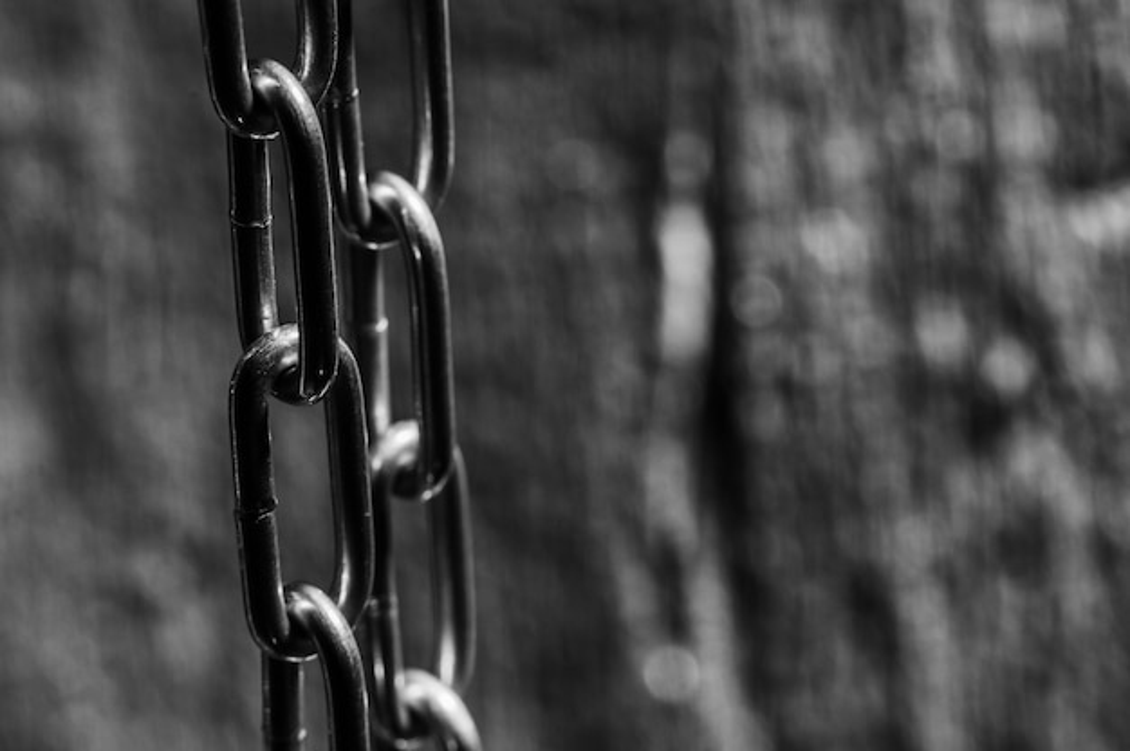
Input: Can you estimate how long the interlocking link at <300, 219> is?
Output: It's 3.9 centimeters long.
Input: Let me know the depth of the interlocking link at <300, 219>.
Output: The depth is 22.1 centimeters.
